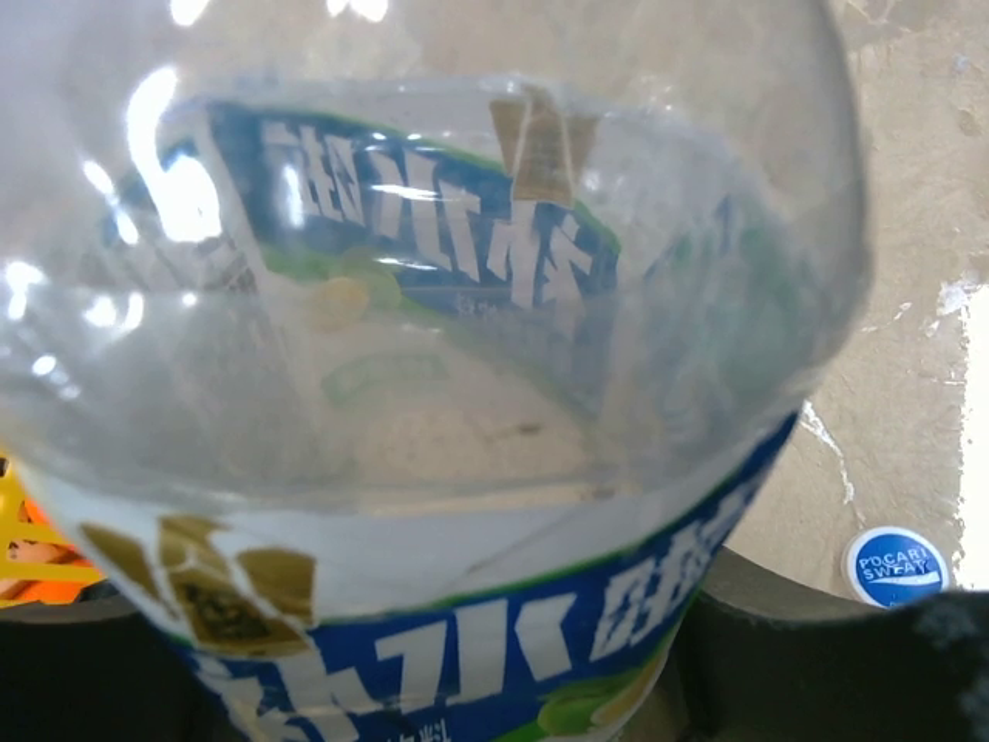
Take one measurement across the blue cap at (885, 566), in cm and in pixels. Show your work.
Actual span ≈ 2.9 cm
Endpoints: (848, 579), (936, 550)
Span in the image = sqrt((936 - 848)^2 + (579 - 550)^2) = 93 px
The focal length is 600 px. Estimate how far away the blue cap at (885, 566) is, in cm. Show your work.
Distance = focal length * actual span / span in the image = 600 * 2.9 / 93 = 18.7 cm
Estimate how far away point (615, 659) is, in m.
0.064
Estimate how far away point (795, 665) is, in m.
0.053
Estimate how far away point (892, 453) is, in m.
0.220
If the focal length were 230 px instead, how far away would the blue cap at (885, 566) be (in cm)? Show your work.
Distance = focal length * actual span / span in the image = 230 * 2.9 / 93 = 7.2 cm
